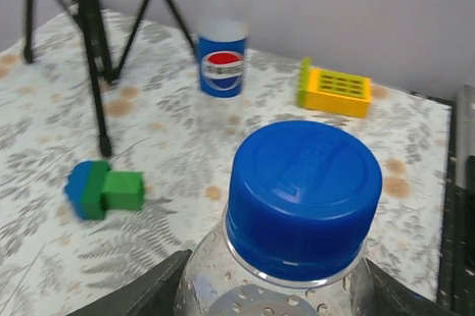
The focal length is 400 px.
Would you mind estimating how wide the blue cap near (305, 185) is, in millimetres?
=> 28 mm
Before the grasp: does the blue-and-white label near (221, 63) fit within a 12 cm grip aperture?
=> yes
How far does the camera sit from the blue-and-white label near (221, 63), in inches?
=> 18.5 in
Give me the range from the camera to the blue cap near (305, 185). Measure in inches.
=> 2.9 in
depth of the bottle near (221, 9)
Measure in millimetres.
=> 426 mm
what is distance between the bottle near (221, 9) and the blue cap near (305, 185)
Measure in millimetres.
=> 419 mm
